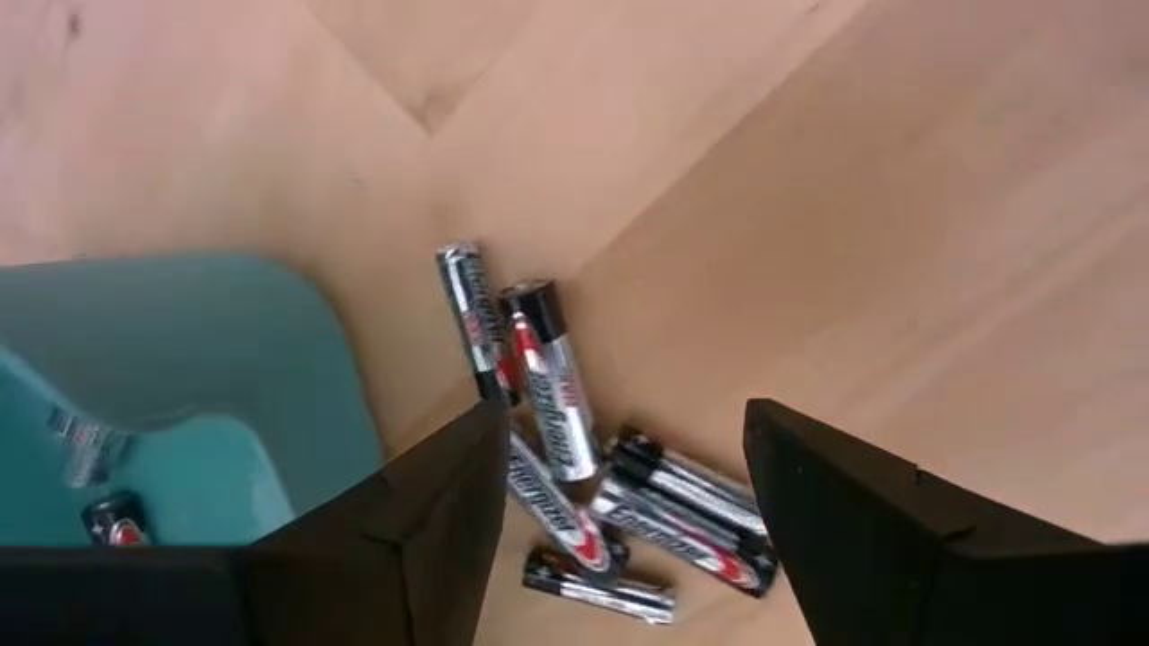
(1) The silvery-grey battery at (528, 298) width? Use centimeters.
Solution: 1.3cm.
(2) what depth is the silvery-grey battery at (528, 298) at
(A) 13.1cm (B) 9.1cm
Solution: (A) 13.1cm
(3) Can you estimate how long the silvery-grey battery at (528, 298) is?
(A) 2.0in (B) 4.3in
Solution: (A) 2.0in
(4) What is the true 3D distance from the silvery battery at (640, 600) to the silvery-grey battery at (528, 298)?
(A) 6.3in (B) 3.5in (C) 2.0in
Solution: (B) 3.5in
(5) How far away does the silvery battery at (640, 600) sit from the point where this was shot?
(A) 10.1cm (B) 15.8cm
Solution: (B) 15.8cm
